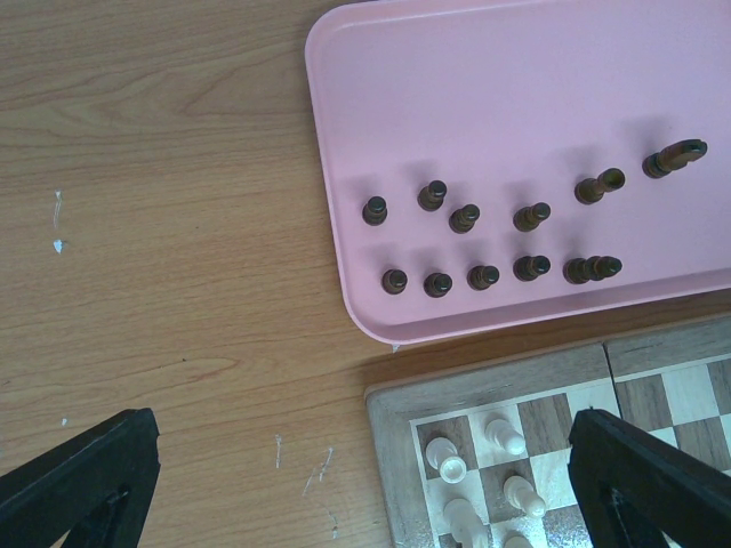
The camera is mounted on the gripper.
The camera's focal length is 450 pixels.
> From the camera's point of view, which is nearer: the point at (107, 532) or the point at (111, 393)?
the point at (107, 532)
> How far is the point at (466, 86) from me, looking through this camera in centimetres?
approximately 29.6 cm
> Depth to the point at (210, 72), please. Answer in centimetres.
approximately 29.1 cm
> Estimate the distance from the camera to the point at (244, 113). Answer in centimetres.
approximately 28.9 cm
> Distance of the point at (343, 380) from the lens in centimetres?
approximately 27.4 cm
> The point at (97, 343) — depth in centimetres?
approximately 27.0 cm
